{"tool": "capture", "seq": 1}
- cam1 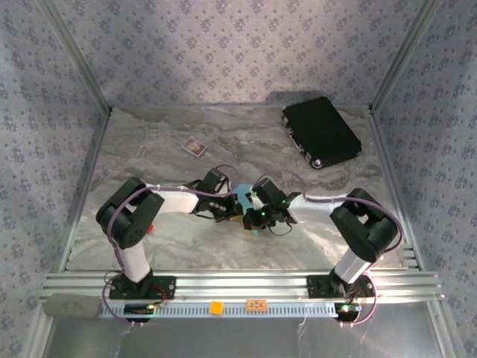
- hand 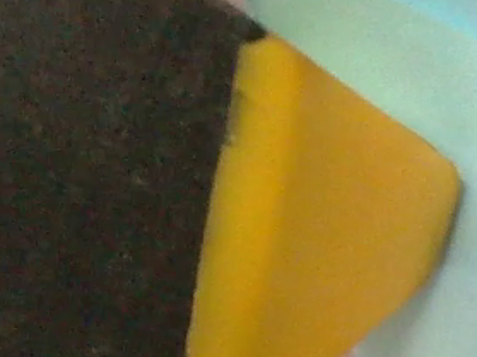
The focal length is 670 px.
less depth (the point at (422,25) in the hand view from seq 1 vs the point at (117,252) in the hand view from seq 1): the point at (117,252) in the hand view from seq 1
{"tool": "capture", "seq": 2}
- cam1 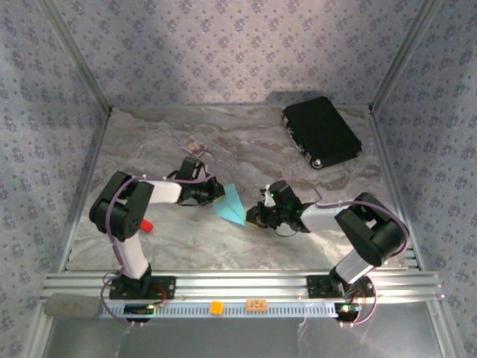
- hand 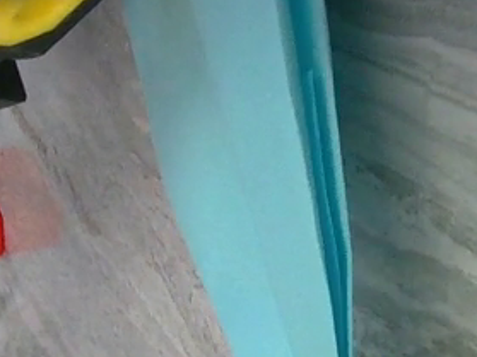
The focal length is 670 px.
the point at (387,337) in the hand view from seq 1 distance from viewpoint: 8.5 centimeters
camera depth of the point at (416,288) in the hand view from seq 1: 7.4 centimeters
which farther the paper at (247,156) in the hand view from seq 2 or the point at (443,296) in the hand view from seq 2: the paper at (247,156) in the hand view from seq 2
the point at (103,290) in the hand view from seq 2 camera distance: 24.3 centimeters
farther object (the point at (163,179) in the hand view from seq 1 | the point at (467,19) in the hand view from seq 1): the point at (467,19) in the hand view from seq 1
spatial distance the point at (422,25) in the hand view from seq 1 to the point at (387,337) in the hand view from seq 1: 4.0 centimeters
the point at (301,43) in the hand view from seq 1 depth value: 9.0 centimeters
